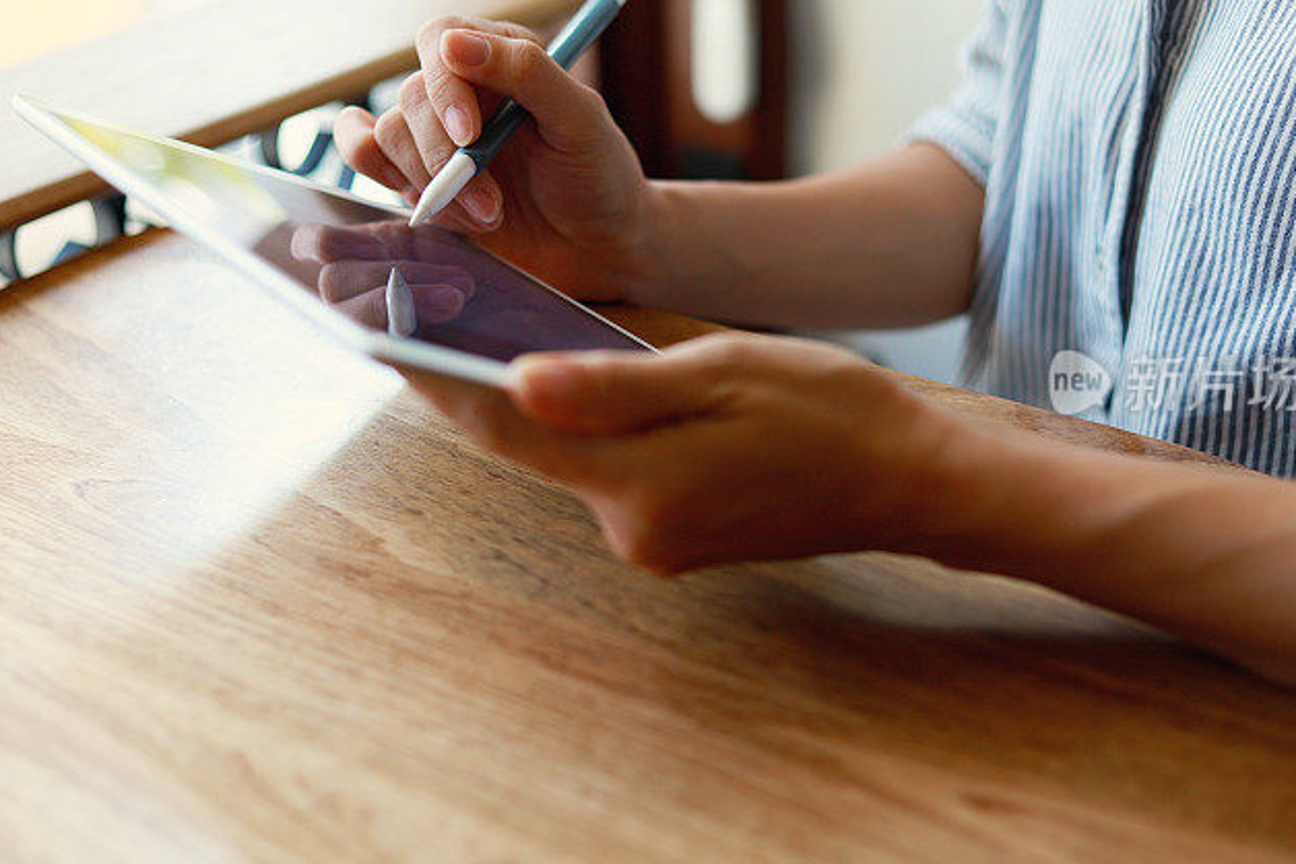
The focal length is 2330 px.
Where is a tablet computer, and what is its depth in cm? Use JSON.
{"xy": [372, 271], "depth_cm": 76.0}
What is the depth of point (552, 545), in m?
0.722
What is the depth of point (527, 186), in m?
0.882
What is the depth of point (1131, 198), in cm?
91.2
